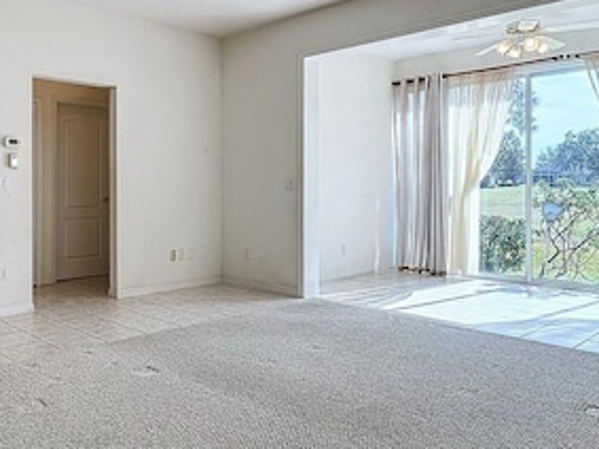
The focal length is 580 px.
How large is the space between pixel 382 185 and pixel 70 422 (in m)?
5.87

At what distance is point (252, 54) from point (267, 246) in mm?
2103

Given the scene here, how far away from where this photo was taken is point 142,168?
5.76 metres

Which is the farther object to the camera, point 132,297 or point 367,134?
point 367,134

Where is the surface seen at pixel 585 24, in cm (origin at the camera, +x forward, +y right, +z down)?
(586, 259, -191)

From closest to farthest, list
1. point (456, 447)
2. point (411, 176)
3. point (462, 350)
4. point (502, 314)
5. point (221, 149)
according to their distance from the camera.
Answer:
point (456, 447), point (462, 350), point (502, 314), point (221, 149), point (411, 176)

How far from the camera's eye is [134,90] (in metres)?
5.58

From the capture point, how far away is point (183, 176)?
6.18 metres

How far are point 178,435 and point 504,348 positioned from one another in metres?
2.54

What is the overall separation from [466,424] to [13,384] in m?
2.36

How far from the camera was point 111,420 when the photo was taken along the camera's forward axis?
8.90ft

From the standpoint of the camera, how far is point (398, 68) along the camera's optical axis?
7.95 m

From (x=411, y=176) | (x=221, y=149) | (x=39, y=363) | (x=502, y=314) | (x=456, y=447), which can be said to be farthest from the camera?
(x=411, y=176)

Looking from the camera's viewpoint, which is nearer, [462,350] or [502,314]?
[462,350]

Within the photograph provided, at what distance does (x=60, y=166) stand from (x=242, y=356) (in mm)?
3980

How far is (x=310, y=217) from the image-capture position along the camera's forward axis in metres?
5.94

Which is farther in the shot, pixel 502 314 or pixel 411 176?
pixel 411 176

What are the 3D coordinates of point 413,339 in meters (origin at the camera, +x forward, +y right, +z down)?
(4.43, 0.76, 0.80)

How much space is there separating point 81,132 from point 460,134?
4699 mm

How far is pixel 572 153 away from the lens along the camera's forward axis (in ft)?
22.9

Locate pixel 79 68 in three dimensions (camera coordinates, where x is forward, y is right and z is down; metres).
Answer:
(5.06, -2.08, -1.47)

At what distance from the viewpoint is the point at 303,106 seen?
5.81 m

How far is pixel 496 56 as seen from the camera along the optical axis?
709 cm
